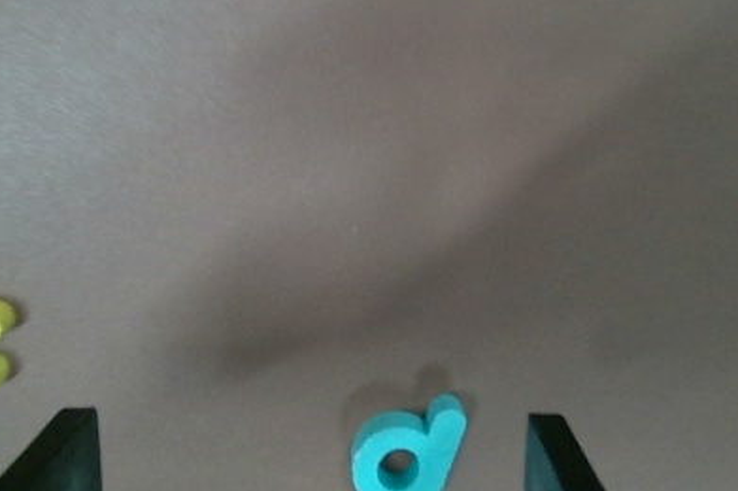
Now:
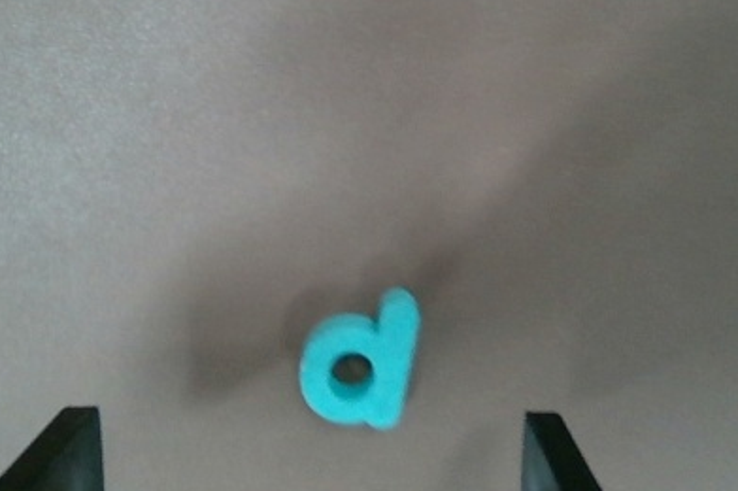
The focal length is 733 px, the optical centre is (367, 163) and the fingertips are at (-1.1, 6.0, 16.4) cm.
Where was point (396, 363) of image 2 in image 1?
[440, 461]
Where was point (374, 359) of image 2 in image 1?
[421, 456]
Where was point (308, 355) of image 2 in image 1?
[362, 448]
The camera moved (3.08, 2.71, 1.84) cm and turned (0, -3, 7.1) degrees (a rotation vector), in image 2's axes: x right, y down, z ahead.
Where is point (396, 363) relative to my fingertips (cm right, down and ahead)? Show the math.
Same point in image 1: (440, 461)
Lens distortion: small
Without the rotation = (440, 461) rotated by (0, 3, -7.1) degrees = (516, 450)
Shift in x = 516 - 396 = 120 px
Pixels from centre = 516 - 367 = 149 px
Depth = (focal length * move right - pixels from centre * move ahead) / shift = (733 * 3.08 - 149 * 1.84) / 120 = (2257.64 - 274.16) / 120 = 1983.48 / 120 = 16.5 cm
Right of the camera = (x - centre x) * depth / focal length = (396 - 367) * 16.5 / 733 = 0.7 cm
Down from the camera = (y - centre y) * depth / focal length = (363 - 163) * 16.5 / 733 = 4.5 cm
Offset = (right, down, depth) - fingertips = (0.7, 4.5, 16.5) - (-1.1, 6.0, 16.4) = (1.8, -1.5, 0.1) cm
Is that point where the fingertips would close? maybe
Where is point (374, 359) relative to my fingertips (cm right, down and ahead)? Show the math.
Same point in image 1: (421, 456)
Lens distortion: small
Without the rotation = (421, 456) rotated by (0, 3, -7.1) degrees = (496, 447)
Shift in x = 496 - 374 = 122 px
Pixels from centre = 496 - 367 = 129 px
Depth = (focal length * move right - pixels from centre * move ahead) / shift = (733 * 3.08 - 129 * 1.84) / 122 = (2257.64 - 237.36) / 122 = 2020.28 / 122 = 16.6 cm
Right of the camera = (x - centre x) * depth / focal length = (374 - 367) * 16.6 / 733 = 0.2 cm
Down from the camera = (y - centre y) * depth / focal length = (359 - 163) * 16.6 / 733 = 4.4 cm
Offset = (right, down, depth) - fingertips = (0.2, 4.4, 16.6) - (-1.1, 6.0, 16.4) = (1.3, -1.6, 0.2) cm
Is that point where the fingertips would close? maybe
